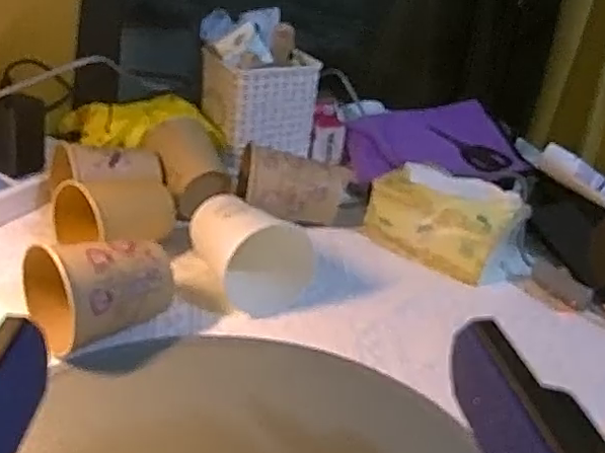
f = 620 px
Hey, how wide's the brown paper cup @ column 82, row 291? 59 mm
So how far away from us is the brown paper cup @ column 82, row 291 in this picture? 350 mm
